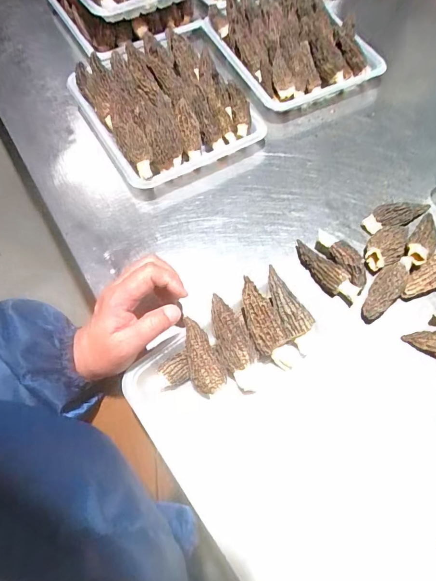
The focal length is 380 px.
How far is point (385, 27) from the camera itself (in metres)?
0.886

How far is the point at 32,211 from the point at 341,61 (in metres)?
1.409

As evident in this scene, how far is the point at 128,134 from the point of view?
1.612 feet

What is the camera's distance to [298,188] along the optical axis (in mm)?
509

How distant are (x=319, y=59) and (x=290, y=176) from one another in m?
0.209

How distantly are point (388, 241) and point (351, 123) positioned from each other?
0.796ft

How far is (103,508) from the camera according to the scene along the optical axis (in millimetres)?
207

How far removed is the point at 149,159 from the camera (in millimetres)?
482

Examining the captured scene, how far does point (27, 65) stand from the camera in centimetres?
63.4

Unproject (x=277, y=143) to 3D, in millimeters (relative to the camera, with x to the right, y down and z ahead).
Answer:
(88, -217, 558)

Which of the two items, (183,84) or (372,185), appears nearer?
(372,185)

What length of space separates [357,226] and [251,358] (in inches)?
9.25

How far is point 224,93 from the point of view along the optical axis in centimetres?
53.9

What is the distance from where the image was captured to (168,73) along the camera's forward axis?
21.51 inches

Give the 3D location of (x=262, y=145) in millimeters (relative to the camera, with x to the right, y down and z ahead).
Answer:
(64, -209, 543)

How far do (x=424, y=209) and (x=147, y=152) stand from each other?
1.159 feet

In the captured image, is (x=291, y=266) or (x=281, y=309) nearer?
(x=281, y=309)

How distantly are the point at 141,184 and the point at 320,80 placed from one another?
1.081 feet

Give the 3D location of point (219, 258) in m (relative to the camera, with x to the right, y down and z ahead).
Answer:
(0.002, -0.040, 0.470)

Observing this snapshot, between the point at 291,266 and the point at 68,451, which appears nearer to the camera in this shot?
the point at 68,451

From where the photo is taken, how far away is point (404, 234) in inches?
17.10

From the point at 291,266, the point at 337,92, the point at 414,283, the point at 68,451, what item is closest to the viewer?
the point at 68,451

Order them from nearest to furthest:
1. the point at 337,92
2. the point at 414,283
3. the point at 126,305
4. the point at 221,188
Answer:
the point at 126,305
the point at 414,283
the point at 221,188
the point at 337,92
